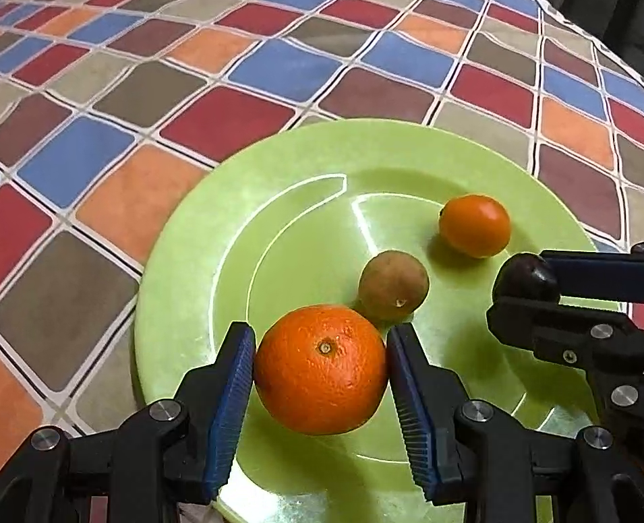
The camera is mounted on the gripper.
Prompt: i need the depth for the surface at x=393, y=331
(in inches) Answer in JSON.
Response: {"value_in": 4.7}

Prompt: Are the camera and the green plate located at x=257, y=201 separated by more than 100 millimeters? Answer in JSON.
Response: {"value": true}

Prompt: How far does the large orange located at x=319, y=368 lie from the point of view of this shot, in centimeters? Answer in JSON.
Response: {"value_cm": 10.7}

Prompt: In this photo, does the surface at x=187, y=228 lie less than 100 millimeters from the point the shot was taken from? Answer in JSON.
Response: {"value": false}

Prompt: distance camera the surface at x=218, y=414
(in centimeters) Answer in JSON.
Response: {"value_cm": 8.3}

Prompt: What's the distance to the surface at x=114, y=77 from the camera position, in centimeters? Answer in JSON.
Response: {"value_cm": 28.1}

